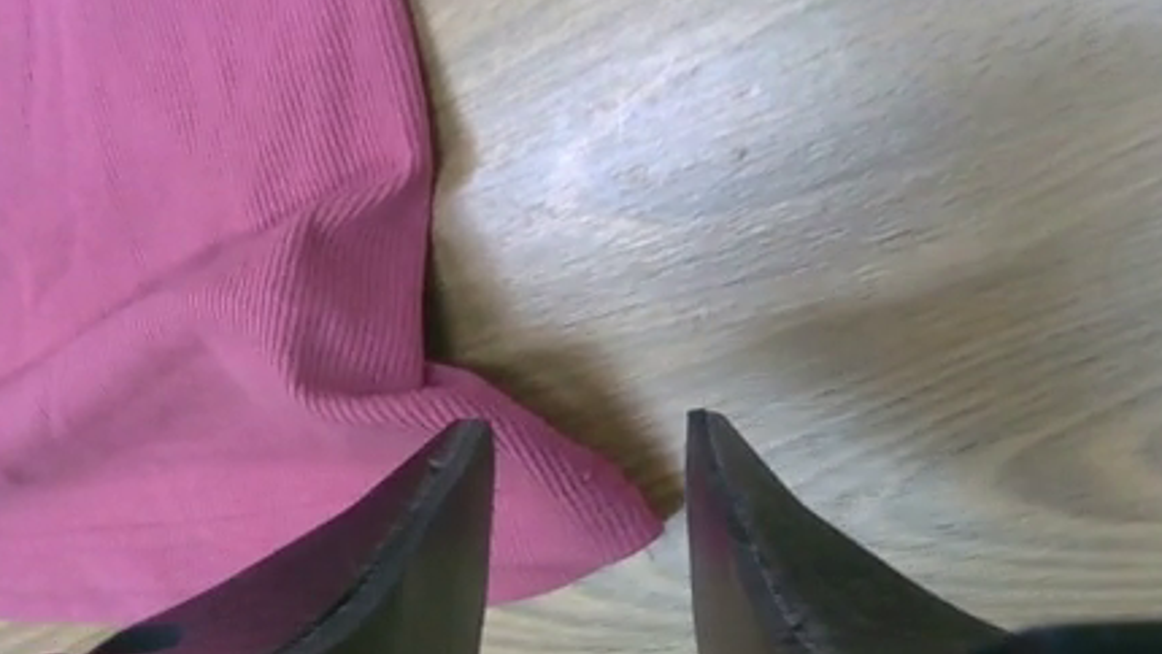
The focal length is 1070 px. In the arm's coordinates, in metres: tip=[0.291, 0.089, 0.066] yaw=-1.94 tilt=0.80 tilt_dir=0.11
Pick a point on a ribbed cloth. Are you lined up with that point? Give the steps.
Ribbed cloth: pixel (93, 168)
Where the gripper would land if lowered straight down: (704, 370)
Error right in the image ≈ -0.146 m
Error up in the image ≈ 0.035 m
Image right, in the arm's axes = (cos(yaw), sin(yaw)) = (cos(-1.94), sin(-1.94)) = (-0.361, -0.933)
Image up, in the arm's axes = (-sin(yaw), cos(yaw)) = (0.933, -0.361)
Move = error right × image right + error up × image up = -0.146 × (-0.361, -0.933) + 0.035 × (0.933, -0.361) = (0.085, 0.124) m
Target = tip + move = (0.291, 0.089) + (0.085, 0.124) = (0.376, 0.213) m
Distance to move = √(0.085² + 0.124²) = 0.150 m
Lined up (within 0.02 m)? 0.150 ≥ 0.02, so no
